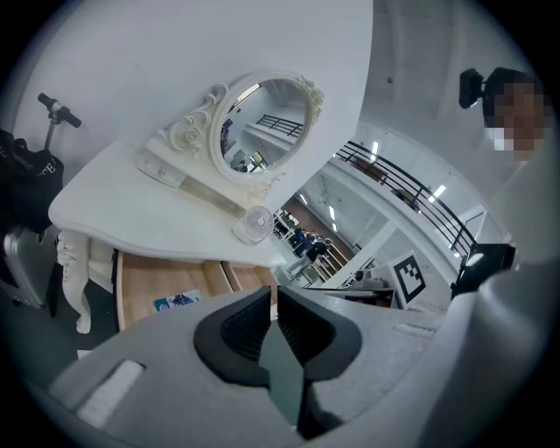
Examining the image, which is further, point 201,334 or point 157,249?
point 157,249

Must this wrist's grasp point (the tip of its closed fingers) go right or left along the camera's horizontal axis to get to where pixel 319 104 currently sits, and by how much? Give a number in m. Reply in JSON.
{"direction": "right", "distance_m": 0.232}

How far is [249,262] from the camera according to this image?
52.5 cm

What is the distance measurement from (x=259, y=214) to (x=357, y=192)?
9.238ft

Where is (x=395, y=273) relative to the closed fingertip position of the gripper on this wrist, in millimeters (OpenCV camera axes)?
(135, 9, 15)

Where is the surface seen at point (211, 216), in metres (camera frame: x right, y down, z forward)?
(-0.286, -0.026, 0.531)

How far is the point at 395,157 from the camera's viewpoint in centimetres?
294.0

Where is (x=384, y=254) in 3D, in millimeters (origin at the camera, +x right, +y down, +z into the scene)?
(3035, 906, 3135)

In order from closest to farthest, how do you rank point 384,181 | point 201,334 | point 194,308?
point 201,334 → point 194,308 → point 384,181

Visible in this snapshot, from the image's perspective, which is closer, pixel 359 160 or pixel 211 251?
pixel 211 251

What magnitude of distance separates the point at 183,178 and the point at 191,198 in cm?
9.1

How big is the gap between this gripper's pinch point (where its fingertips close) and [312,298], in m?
0.03

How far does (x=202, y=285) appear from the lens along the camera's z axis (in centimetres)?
39.4

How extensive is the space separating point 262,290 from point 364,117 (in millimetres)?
5144

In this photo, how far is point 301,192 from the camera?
192.06 inches

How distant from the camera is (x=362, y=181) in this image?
257.0 cm

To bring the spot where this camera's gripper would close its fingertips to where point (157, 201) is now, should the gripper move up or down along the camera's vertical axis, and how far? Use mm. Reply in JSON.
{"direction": "up", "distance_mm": 115}

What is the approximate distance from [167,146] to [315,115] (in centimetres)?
78.5

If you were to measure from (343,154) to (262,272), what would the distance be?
3963 millimetres

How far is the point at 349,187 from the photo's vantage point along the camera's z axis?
2.76 metres

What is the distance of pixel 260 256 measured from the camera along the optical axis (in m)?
0.63

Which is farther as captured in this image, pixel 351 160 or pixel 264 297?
pixel 351 160

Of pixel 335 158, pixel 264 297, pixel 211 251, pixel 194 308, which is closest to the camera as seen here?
pixel 194 308

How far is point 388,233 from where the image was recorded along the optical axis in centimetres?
207.0

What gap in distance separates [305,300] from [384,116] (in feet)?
15.88

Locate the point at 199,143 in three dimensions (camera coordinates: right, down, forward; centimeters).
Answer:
(-33.1, -33.0, 45.8)

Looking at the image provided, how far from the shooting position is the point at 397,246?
2.43 m
